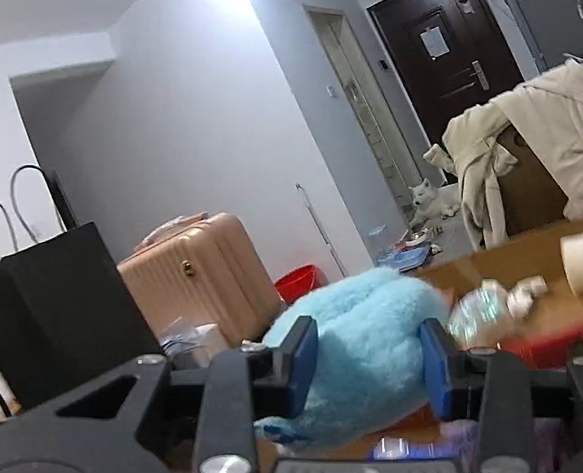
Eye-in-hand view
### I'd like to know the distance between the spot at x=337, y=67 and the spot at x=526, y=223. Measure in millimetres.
3113 millimetres.

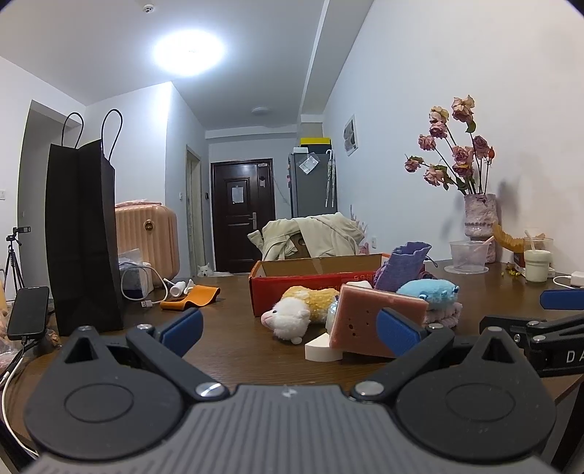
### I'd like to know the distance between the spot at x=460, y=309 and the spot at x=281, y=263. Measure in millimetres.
448 millimetres.

